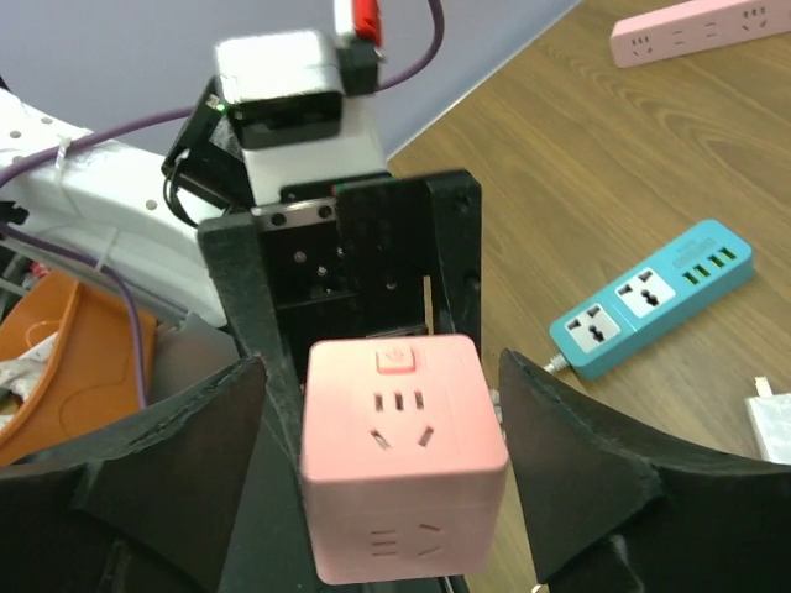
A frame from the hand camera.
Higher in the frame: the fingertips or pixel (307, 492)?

the fingertips

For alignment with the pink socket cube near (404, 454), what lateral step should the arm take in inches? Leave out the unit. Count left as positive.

-0.3

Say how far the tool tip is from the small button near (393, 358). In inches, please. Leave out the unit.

0.6

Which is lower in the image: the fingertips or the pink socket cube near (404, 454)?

the pink socket cube near (404, 454)

